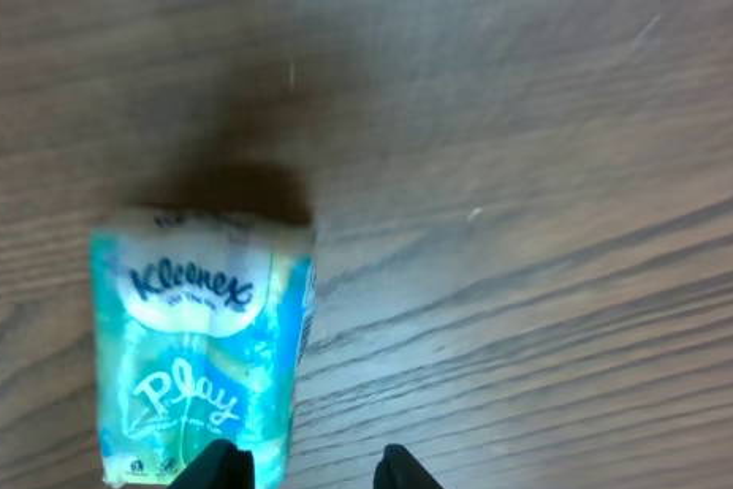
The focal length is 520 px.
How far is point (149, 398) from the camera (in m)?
0.130
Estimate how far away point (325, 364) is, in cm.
15.8
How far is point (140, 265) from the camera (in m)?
0.116
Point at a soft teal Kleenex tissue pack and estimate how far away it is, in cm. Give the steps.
Location: (201, 276)
Edge pixels: (96, 346), (298, 356)
Span in the image = √((298 − 96)² + (356 − 346)²) = 202 px
Physical span ≈ 4.9 cm
Depth = focal length × physical span / span in the image = 520 × 4.9 / 202 = 12.6 cm
